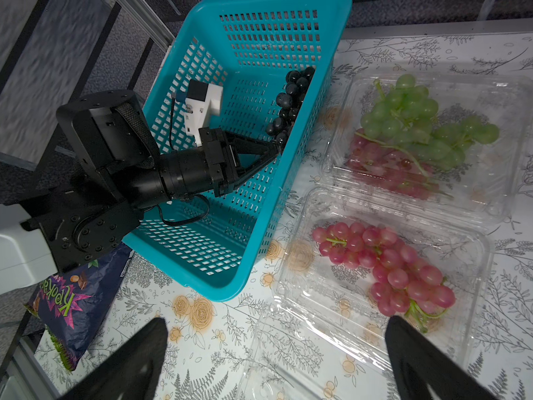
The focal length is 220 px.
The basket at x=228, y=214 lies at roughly 36.5 cm from the camera.
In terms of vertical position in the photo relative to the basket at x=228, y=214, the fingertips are further down.
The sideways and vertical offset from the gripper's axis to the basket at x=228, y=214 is 7.6 cm left and 9.3 cm down.
